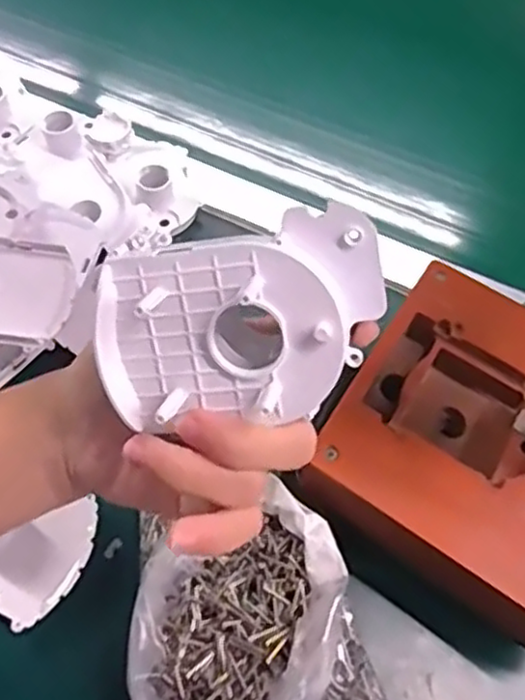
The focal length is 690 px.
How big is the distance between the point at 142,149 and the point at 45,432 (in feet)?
0.999

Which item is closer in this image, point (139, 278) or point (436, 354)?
point (139, 278)

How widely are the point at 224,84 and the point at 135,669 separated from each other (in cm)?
98.7

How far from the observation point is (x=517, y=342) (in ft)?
1.286

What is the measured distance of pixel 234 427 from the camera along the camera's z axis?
0.242 metres

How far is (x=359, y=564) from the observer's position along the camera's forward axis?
398 millimetres

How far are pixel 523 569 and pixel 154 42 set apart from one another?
1097mm

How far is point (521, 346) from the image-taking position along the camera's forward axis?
1.283ft

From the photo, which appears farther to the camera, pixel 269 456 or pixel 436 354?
pixel 436 354

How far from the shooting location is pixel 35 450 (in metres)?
0.277

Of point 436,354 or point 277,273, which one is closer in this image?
point 277,273

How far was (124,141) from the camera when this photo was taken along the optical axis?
0.515m

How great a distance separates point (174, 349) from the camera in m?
0.237

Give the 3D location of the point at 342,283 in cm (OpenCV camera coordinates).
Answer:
(2.7, -2.4, 22.9)

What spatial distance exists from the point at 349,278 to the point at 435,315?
7.34 inches

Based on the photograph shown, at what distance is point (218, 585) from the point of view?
1.209 ft

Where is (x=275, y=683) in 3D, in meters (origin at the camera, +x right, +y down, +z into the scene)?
(0.006, 0.148, 0.350)

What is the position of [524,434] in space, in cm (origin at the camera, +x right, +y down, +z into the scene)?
(13.9, 4.1, 38.1)

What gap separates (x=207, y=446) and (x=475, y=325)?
216 mm

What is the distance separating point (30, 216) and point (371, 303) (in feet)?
0.964

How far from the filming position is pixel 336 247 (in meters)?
0.224
